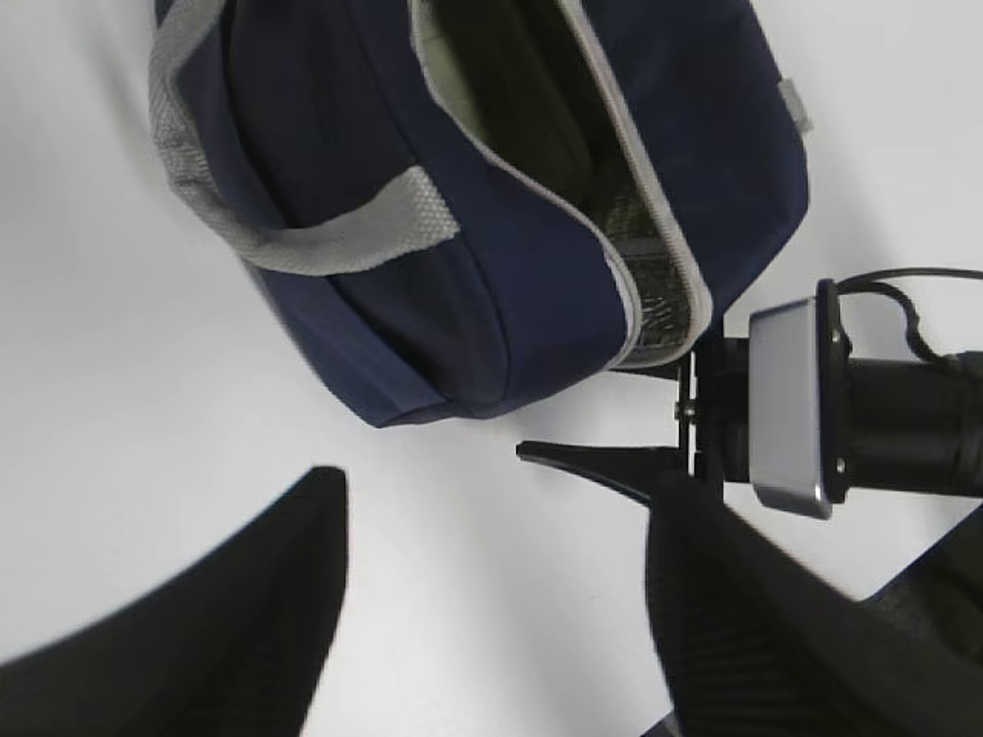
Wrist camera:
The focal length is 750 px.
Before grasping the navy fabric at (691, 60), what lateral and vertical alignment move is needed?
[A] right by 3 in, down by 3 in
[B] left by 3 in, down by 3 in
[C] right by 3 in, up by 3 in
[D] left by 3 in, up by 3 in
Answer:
[C]
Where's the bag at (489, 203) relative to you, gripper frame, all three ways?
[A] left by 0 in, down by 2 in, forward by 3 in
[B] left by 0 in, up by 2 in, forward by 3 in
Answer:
[B]
